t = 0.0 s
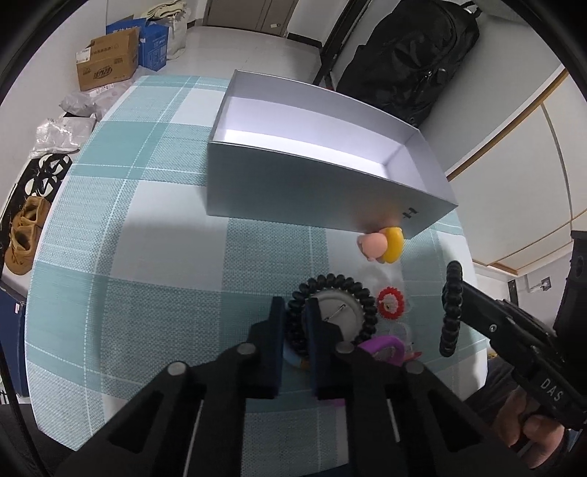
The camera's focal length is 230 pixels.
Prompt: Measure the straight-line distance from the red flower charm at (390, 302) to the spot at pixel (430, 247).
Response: Looks like 4.0 inches.

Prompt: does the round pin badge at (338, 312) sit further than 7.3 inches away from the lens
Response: no

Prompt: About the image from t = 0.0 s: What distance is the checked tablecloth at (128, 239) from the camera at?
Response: Close to 4.6 inches.

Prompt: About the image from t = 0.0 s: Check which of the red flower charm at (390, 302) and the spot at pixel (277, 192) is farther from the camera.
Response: The red flower charm at (390, 302).

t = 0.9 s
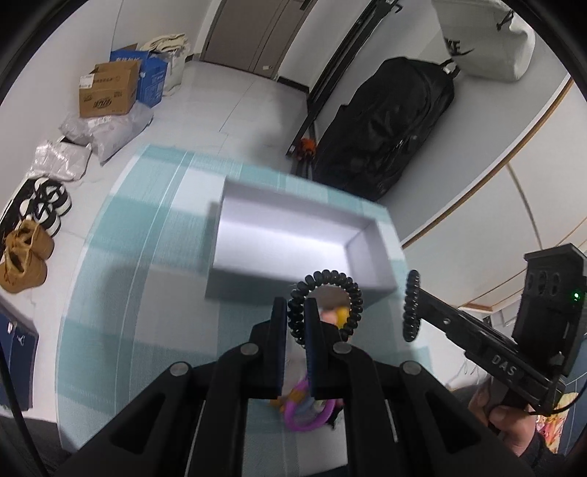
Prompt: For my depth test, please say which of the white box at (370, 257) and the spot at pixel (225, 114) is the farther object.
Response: My answer is the spot at pixel (225, 114).

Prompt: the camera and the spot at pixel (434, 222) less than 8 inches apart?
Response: no

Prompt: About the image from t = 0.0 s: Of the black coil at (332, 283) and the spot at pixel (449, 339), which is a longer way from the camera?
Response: The black coil at (332, 283) is further away.

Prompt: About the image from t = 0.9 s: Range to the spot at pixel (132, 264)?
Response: Approximately 6.8 inches.

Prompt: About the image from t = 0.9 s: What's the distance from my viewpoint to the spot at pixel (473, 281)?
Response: The depth is 26.4 inches.

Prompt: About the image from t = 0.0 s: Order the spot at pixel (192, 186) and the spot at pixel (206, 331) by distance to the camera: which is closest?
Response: The spot at pixel (206, 331) is nearer.

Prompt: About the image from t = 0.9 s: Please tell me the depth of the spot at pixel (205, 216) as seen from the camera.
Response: I'd say 9.4 inches.

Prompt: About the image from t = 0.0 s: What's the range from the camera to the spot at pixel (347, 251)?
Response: I'd say 6.5 inches.

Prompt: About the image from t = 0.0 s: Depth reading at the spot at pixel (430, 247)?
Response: The spot at pixel (430, 247) sits about 8.0 inches away.

